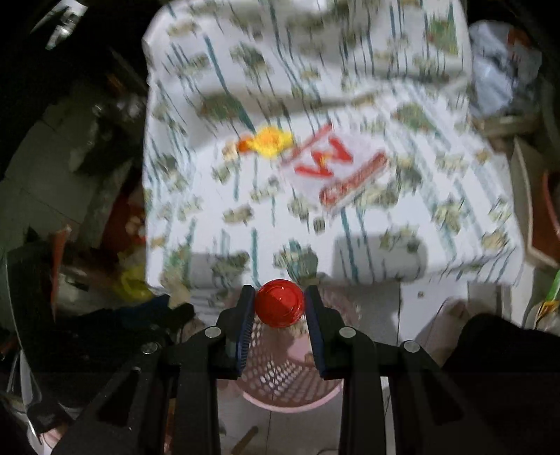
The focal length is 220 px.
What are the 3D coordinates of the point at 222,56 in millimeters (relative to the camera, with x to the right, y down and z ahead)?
(-75, -233, 201)

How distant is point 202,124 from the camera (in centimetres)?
30.9

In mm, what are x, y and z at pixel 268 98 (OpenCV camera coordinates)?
(-17, -207, 277)

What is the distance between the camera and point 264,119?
1.079 feet

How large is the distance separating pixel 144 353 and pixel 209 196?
0.279 meters

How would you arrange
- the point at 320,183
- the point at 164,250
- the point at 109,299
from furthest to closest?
the point at 109,299 → the point at 164,250 → the point at 320,183

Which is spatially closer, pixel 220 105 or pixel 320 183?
pixel 320 183

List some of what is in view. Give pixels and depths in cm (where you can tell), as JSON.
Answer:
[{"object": "crumpled bag", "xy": [501, 67]}, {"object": "round red cap", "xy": [279, 303], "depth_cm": 12.2}, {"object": "patterned cloth", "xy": [350, 217], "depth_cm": 22.2}, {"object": "white-and-red packet", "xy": [336, 168], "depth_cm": 25.0}, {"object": "pink mesh basket", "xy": [291, 385]}, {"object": "yellow wrapper", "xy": [271, 142], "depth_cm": 30.1}]

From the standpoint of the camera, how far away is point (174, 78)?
216mm

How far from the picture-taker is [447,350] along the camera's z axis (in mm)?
310

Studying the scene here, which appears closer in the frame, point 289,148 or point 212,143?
point 289,148

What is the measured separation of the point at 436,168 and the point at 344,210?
13.7cm

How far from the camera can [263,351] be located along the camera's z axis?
44.7cm

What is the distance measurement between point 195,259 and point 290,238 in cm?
13.4

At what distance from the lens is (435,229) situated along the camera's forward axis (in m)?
0.183

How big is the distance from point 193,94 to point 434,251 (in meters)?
0.357

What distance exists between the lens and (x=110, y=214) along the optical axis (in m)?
0.468

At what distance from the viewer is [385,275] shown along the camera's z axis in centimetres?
19.1
